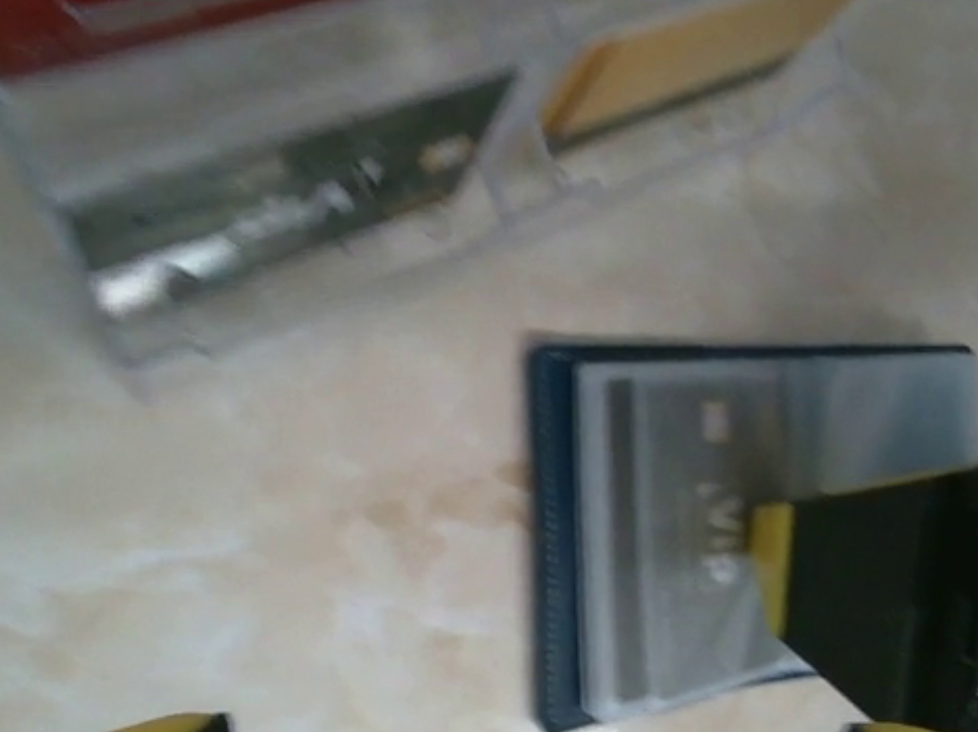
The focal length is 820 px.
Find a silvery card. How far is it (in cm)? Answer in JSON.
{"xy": [274, 192], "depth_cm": 15.1}
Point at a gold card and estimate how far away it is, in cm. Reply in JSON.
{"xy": [701, 46], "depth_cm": 19.2}
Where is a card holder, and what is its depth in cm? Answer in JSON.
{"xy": [553, 557], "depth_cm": 21.3}
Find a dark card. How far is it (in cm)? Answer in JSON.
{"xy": [680, 505], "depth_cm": 22.6}
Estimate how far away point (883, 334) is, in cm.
27.3
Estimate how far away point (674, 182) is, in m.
0.234
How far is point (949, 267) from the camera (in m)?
0.286
